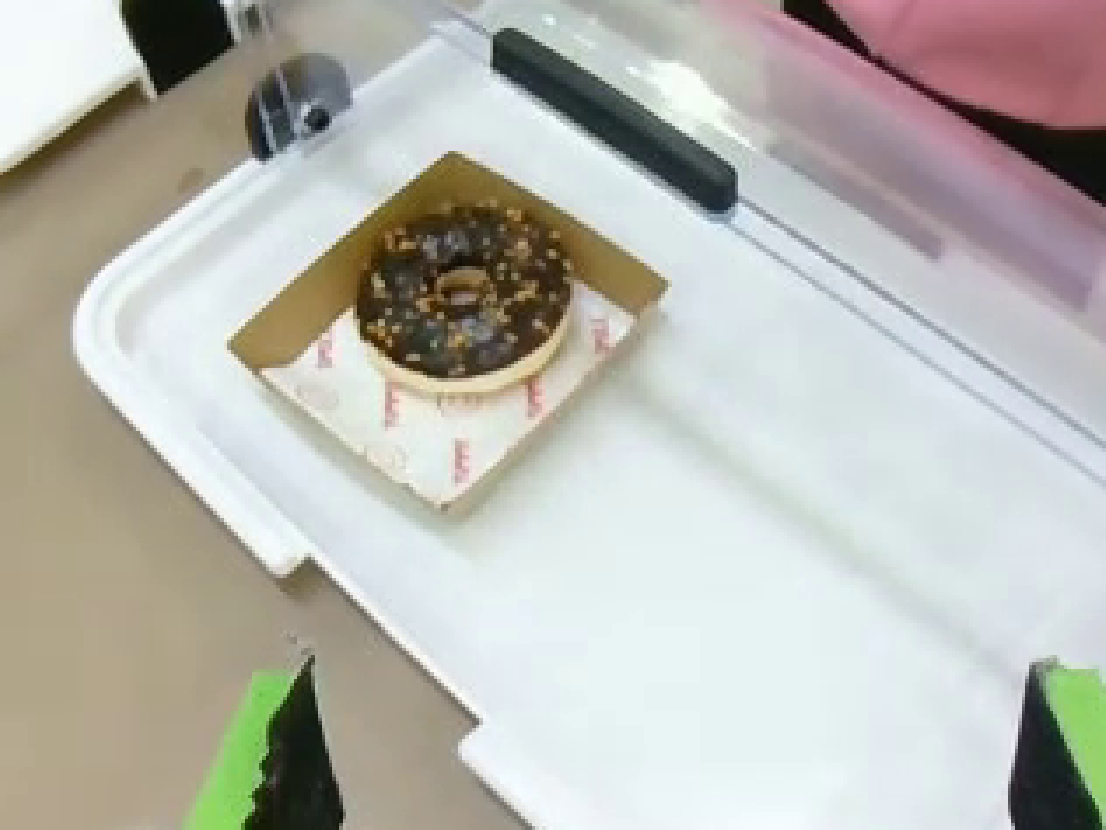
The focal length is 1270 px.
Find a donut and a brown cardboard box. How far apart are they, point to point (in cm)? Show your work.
Donut: at (470, 285), depth: about 53.7 cm
Brown cardboard box: at (299, 334), depth: about 53.8 cm
Offset in the image plane: about 7.9 cm
Depth offset = 53.8 - 53.7 = 0.1 cm
Total distance = sqrt(offset in the image plane^2 + depth offset^2) = sqrt(7.9^2 + 0.1^2) = 7.9 cm
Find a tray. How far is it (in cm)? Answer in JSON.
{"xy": [708, 653], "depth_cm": 46.9}
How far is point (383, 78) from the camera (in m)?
0.605
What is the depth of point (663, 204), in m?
0.594
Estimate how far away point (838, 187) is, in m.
0.352
